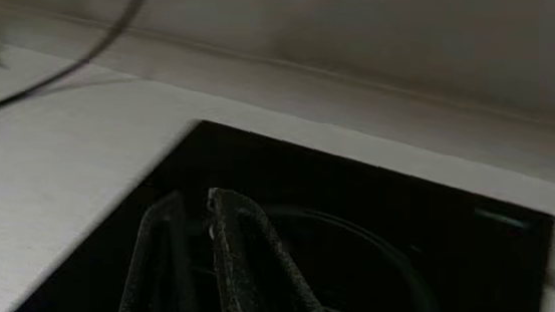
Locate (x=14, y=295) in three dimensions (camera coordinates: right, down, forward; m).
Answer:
(-0.176, 0.093, 0.406)

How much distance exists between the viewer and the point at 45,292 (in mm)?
404

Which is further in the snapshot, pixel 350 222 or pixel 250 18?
pixel 250 18

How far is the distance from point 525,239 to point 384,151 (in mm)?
134

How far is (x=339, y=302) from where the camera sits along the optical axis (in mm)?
432

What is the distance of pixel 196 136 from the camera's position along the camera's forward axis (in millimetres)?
572

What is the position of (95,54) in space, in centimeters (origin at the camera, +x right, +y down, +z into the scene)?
(-17.9, -10.0, 63.0)

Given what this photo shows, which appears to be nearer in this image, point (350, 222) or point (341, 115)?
point (350, 222)

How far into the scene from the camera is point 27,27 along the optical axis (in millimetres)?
671

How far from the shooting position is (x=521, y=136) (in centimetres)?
58.4

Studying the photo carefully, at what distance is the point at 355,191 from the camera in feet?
1.749

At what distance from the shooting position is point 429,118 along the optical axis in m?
0.600

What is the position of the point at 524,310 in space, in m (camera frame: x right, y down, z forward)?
(0.157, 0.101, 0.444)

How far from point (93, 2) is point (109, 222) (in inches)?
10.93

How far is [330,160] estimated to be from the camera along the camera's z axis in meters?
0.564

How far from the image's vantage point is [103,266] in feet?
1.410

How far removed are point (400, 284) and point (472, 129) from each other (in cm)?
19.2

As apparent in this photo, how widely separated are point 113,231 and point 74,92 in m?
0.214

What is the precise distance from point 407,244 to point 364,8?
21.7 centimetres

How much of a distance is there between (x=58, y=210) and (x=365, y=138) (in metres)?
0.275
